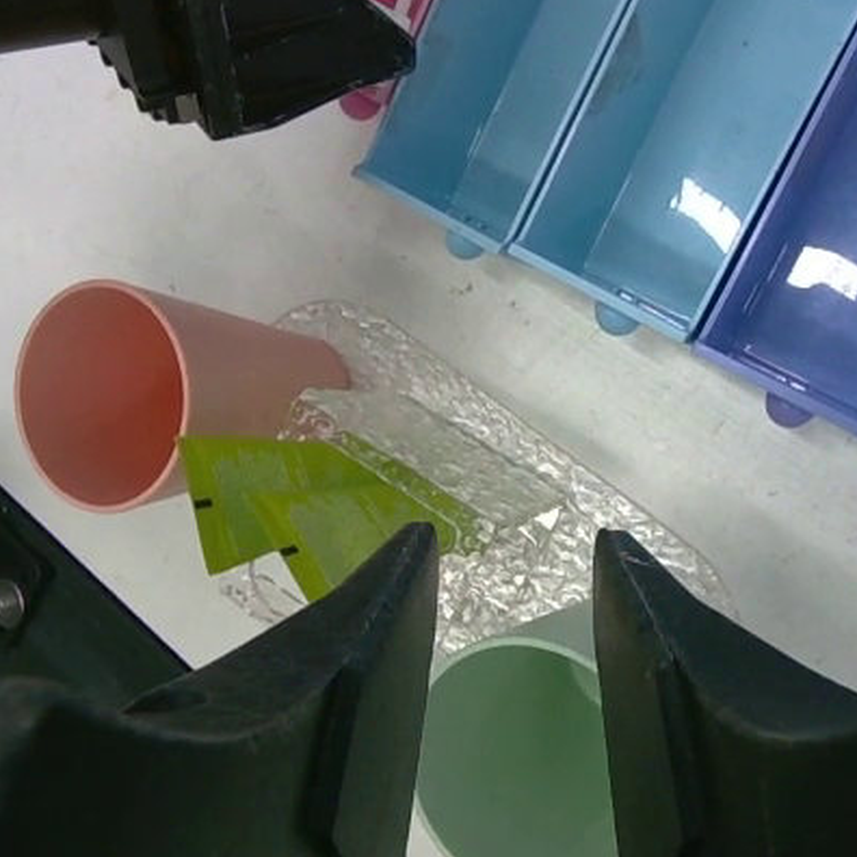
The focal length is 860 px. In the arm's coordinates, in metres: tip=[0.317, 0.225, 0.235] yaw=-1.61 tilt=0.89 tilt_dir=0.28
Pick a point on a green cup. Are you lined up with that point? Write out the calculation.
Green cup: pixel (516, 806)
Going straight down, the gripper lands at: (713, 463)
Error right in the picture: about -0.053 m
Error up in the picture: about -0.118 m
Picture right, in the arm's axes = (cos(yaw), sin(yaw)) = (cos(-1.61), sin(-1.61)) = (-0.039, -0.999)
Picture up, in the arm's axes = (-sin(yaw), cos(yaw)) = (0.999, -0.039)
Move = error right * picture right + error up * picture up = -0.053 * (-0.039, -0.999) + (-0.118) * (0.999, -0.039) = (-0.116, 0.058) m
Goal = tip + move = (0.317, 0.225) + (-0.116, 0.058) = (0.201, 0.283) m
Distance to move = sqrt((-0.116)^2 + 0.058^2) = 0.130 m
Lined up (within 0.02 m)? 0.130 >= 0.02, so no
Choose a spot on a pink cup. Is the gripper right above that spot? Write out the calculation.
Pink cup: pixel (130, 368)
Going straight down, the gripper lands at: (713, 463)
Error right in the picture: about -0.240 m
Error up in the picture: about 0.040 m
Picture right, in the arm's axes = (cos(yaw), sin(yaw)) = (cos(-1.61), sin(-1.61)) = (-0.039, -0.999)
Picture up, in the arm's axes = (-sin(yaw), cos(yaw)) = (0.999, -0.039)
Move = error right * picture right + error up * picture up = -0.240 * (-0.039, -0.999) + 0.040 * (0.999, -0.039) = (0.049, 0.238) m
Goal = tip + move = (0.317, 0.225) + (0.049, 0.238) = (0.366, 0.463) m
Distance to move = sqrt(0.049^2 + 0.238^2) = 0.243 m
Lined up (within 0.02 m)? 0.243 >= 0.02, so no
